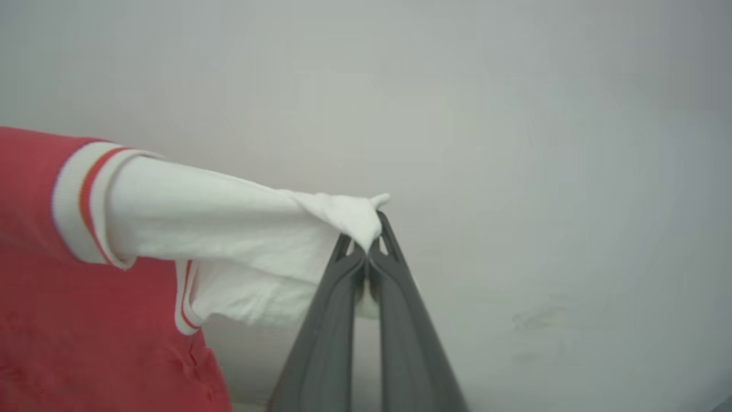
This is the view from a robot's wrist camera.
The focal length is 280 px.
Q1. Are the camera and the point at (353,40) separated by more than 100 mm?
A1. yes

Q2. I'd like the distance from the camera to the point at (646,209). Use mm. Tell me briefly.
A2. About 370 mm.

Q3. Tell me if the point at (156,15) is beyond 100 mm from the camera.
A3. yes

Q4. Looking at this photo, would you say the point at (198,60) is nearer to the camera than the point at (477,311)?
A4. yes

